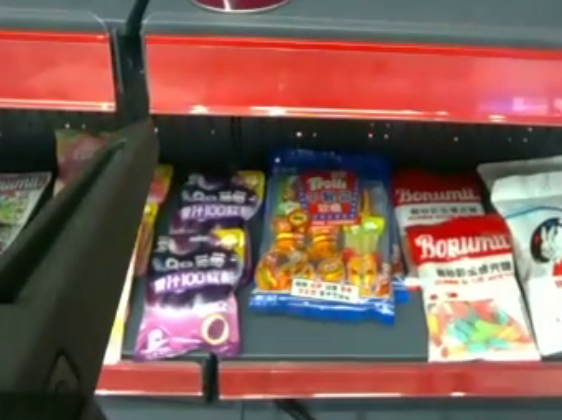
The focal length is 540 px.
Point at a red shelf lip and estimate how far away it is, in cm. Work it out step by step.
Pixel: (247, 76)
Endpoints: (498, 122), (500, 48)
Span in the image = √((500 - 498)² + (122 - 48)²) = 74 px
Actual span ≈ 3.8 cm
Depth = focal length × actual span / span in the image = 540 × 3.8 / 74 = 27.7 cm
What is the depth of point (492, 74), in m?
0.277
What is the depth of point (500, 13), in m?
0.290
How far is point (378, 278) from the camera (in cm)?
60.4
